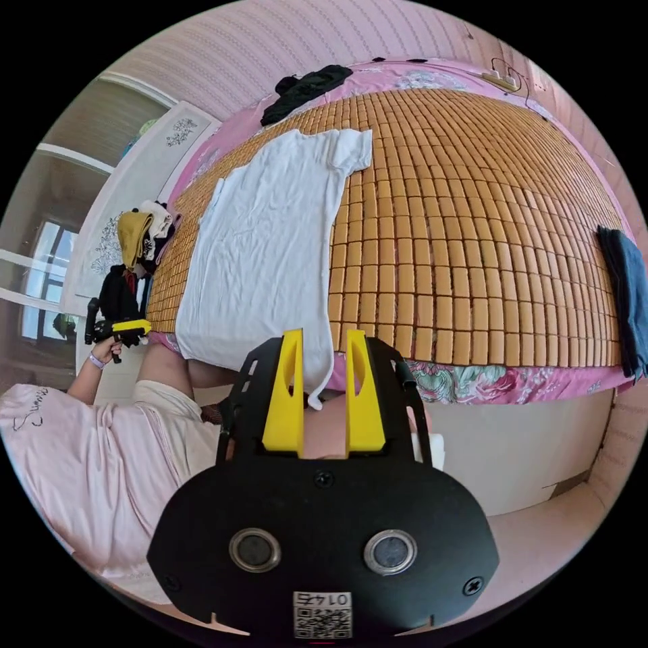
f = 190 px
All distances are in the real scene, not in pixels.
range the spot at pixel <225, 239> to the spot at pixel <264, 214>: 12.0 centimeters
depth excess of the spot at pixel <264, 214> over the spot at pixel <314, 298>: 7.9 centimeters
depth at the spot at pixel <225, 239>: 37.8 centimeters
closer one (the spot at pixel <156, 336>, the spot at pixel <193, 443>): The spot at pixel <193, 443>
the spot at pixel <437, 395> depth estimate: 20.1 centimeters
